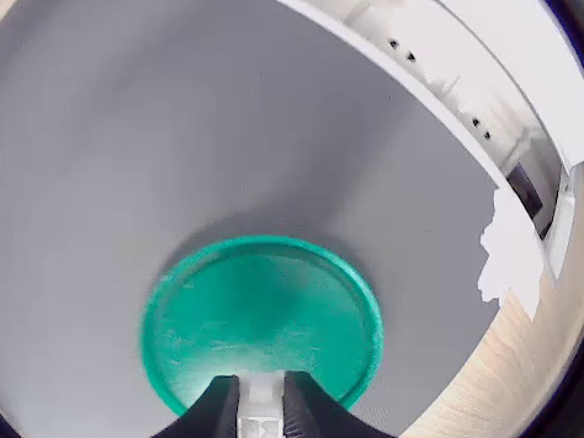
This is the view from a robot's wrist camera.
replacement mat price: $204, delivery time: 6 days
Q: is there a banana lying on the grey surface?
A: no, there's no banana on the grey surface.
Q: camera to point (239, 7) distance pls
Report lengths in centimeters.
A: 11 centimetres
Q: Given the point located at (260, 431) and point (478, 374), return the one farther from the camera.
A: point (478, 374)
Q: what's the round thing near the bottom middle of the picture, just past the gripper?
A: it's a green lid or shallow dish with a raised rim.
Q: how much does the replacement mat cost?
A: the replacement mat costs $204.
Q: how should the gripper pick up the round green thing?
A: pinch it gently by the rim
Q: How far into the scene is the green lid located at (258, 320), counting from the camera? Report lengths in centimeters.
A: 11 centimetres
